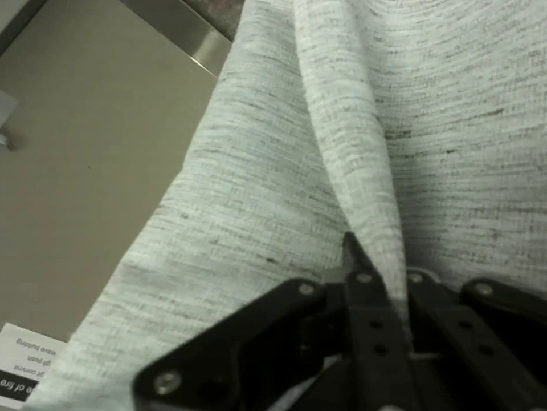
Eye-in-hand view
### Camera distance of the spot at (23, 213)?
About 143.3 centimetres.

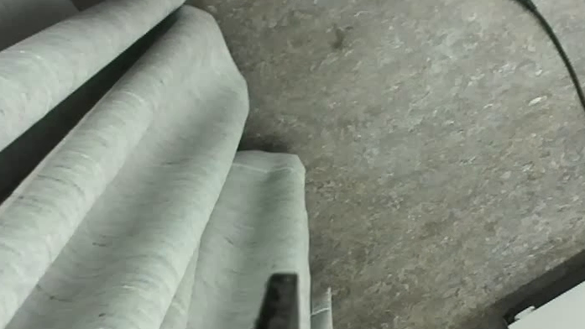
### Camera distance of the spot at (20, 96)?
About 43.7 centimetres.

